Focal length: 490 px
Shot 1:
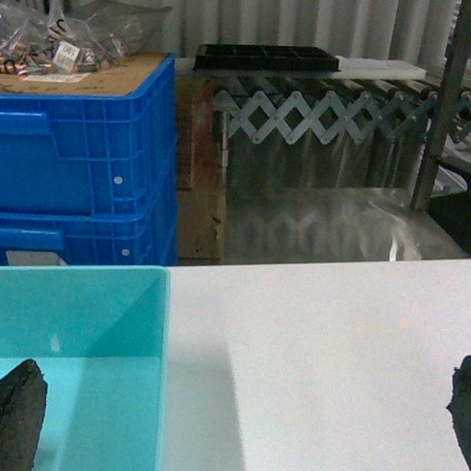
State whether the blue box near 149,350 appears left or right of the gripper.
Left.
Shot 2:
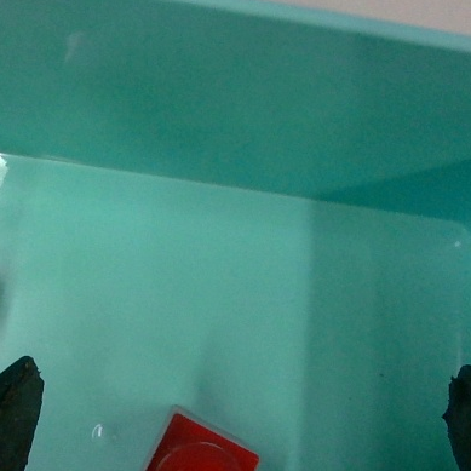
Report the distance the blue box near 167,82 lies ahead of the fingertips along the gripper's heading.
Approximately 7.1 cm.
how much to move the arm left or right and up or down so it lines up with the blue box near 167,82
Left 1.9 cm, then up 4.2 cm.
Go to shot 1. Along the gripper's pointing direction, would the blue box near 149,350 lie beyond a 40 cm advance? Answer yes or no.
No.
